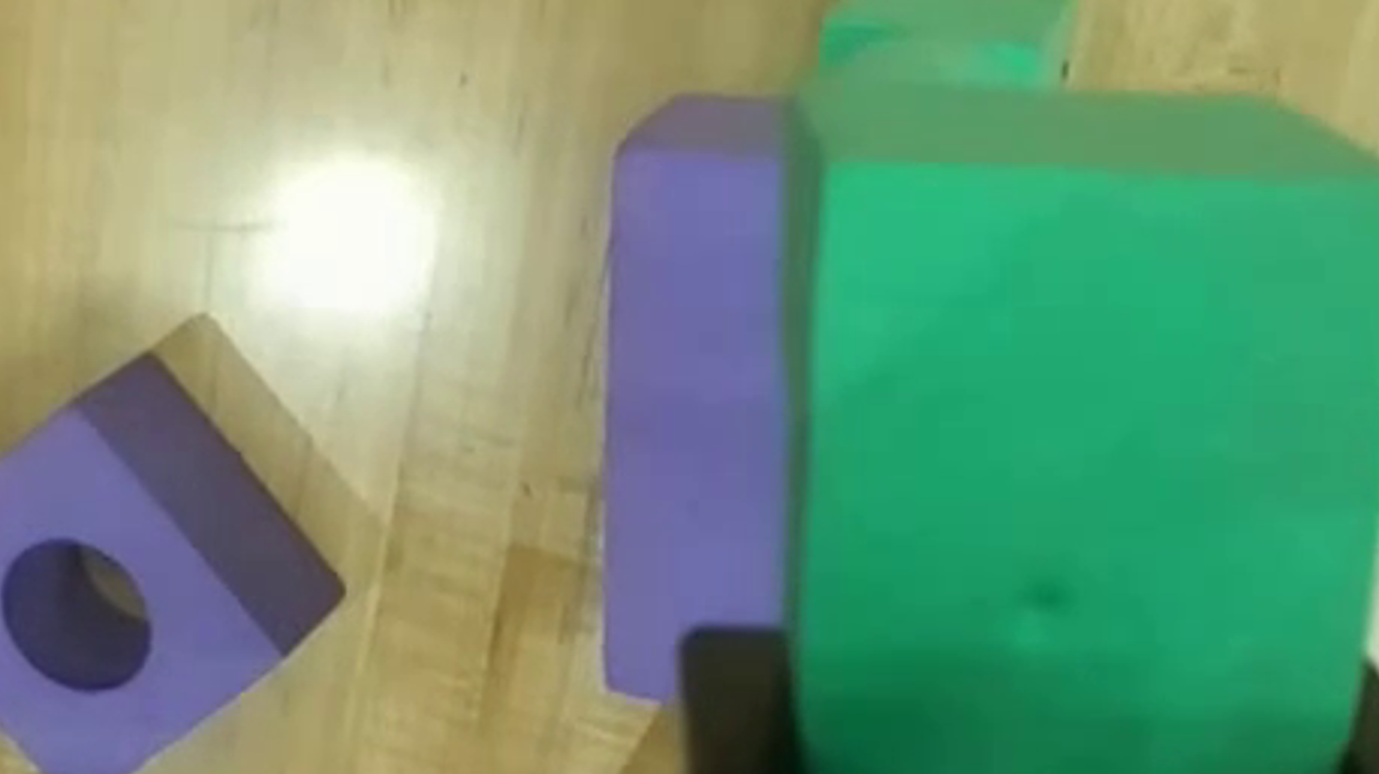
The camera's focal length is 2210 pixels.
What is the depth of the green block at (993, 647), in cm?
14.6
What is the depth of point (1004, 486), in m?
0.14
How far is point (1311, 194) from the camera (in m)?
0.14
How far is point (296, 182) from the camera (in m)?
0.49
